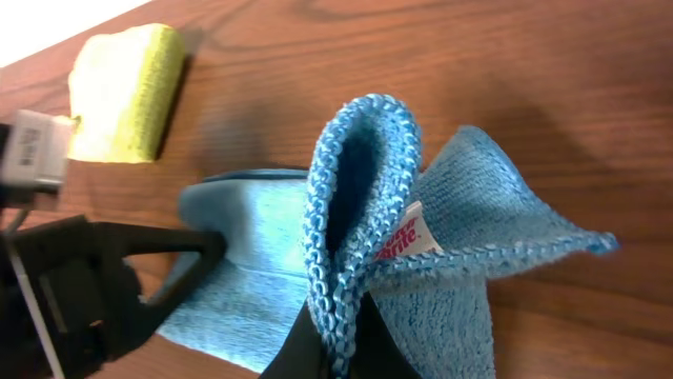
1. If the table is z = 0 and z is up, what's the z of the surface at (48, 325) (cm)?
10.2
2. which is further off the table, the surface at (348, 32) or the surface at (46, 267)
surface at (46, 267)
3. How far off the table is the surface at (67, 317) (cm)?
9.6
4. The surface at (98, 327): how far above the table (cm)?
8.0
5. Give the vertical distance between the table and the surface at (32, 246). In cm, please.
11.4
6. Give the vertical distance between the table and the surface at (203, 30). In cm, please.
0.0
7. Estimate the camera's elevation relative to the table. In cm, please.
17.9
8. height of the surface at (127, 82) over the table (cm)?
3.4
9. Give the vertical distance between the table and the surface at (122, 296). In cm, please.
7.2
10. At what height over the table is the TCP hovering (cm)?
8.9
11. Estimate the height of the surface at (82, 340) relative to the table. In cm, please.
8.9
